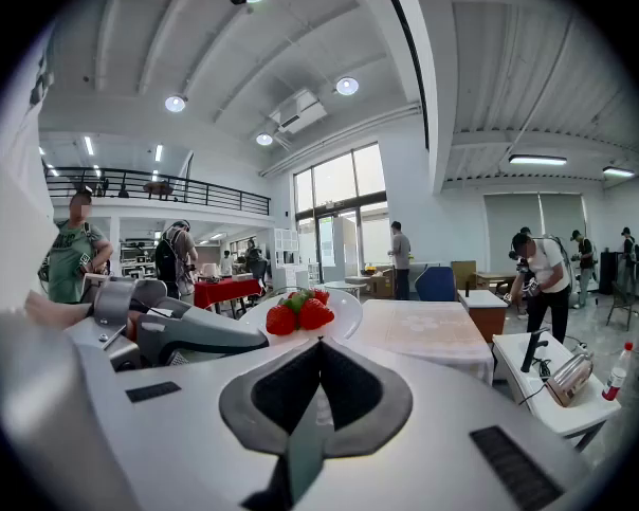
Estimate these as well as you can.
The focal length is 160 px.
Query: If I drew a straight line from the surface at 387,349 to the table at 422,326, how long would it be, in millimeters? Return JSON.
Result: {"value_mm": 263}
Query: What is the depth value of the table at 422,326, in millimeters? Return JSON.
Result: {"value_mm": 615}
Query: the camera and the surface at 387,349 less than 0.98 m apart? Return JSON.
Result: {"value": true}
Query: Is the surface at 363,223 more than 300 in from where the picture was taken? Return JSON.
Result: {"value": false}
